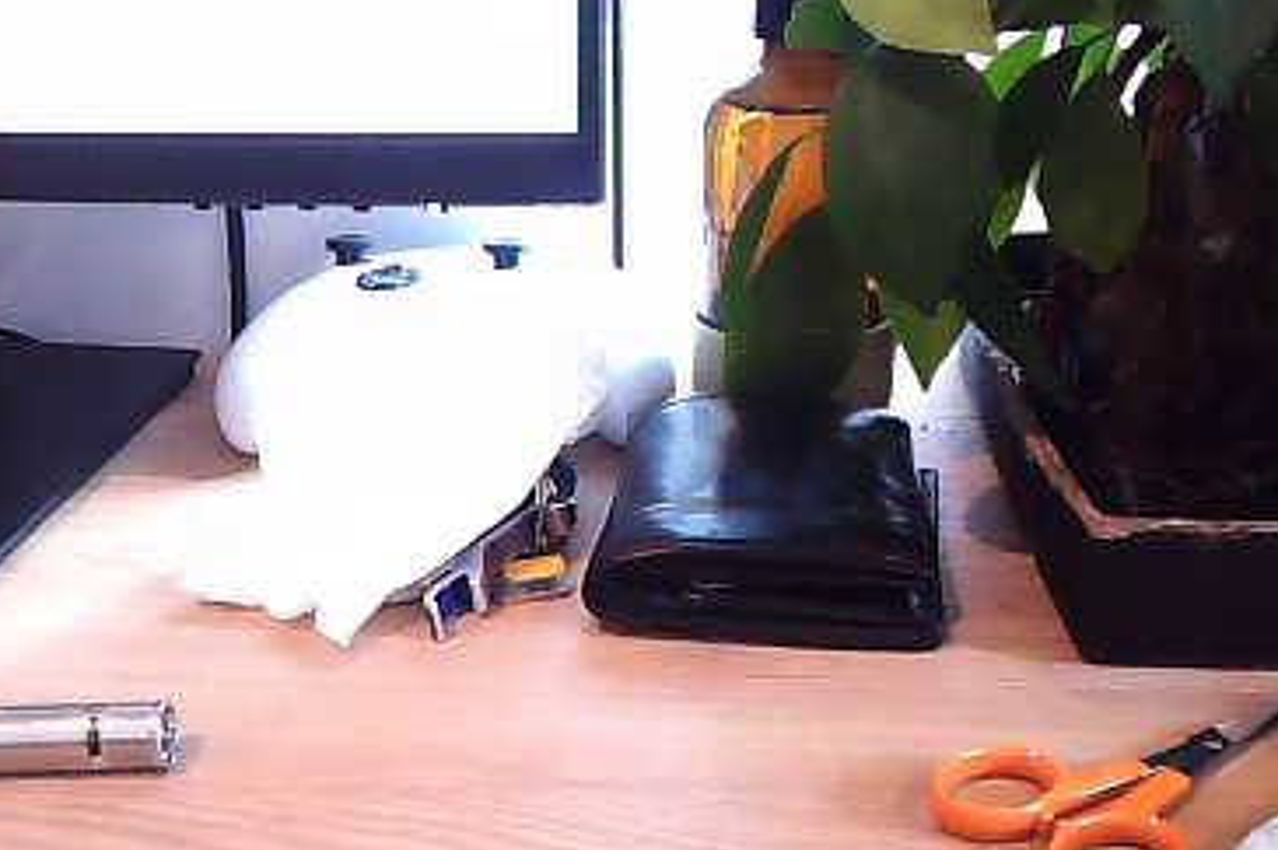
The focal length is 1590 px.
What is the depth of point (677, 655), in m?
0.425
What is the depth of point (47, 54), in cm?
43.0
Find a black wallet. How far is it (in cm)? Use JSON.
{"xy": [754, 529], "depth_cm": 42.9}
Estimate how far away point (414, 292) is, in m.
0.480
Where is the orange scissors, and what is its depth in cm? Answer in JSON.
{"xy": [1136, 792], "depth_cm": 34.8}
